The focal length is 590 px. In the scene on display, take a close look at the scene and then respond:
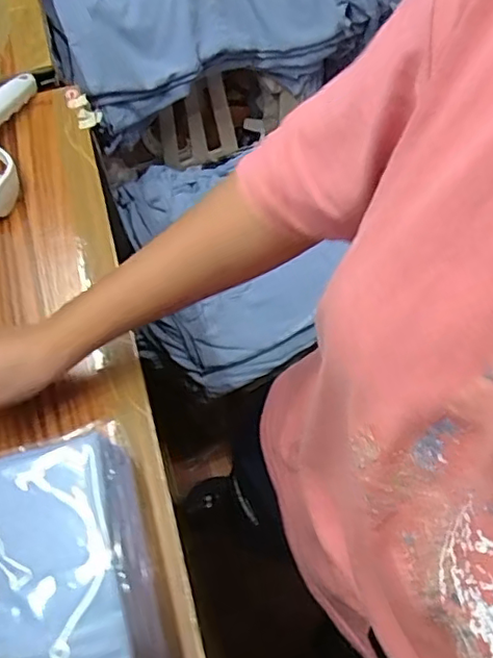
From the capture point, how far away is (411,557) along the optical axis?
0.280m

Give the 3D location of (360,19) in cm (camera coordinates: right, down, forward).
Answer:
(20.1, -55.1, 101.4)

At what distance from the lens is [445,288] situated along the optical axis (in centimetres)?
22.2

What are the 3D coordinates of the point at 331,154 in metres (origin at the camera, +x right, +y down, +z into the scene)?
(0.049, -0.102, 0.336)

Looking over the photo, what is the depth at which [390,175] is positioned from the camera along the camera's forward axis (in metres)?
0.269

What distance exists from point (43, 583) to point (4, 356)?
0.156 meters

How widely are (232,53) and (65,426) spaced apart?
0.700 metres

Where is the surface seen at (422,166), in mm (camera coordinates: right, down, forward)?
(70, -66, 234)

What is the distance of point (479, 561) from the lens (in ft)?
0.698

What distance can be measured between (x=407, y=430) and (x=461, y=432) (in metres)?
0.023

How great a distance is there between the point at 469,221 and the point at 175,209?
0.823 metres

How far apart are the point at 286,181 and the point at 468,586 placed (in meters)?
0.251

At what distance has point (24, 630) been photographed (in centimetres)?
35.3

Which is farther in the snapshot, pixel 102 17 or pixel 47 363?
pixel 102 17

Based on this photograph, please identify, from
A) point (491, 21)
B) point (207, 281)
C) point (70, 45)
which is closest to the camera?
point (491, 21)

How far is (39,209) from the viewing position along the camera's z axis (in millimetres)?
595

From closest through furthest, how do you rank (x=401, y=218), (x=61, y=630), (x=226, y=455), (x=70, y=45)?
(x=401, y=218) < (x=61, y=630) < (x=70, y=45) < (x=226, y=455)

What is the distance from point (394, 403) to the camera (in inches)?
9.69

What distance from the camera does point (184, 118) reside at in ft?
3.623

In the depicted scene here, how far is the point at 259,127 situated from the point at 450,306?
1046 millimetres

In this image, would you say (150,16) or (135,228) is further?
(135,228)

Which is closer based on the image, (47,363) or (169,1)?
(47,363)

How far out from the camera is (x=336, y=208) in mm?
347
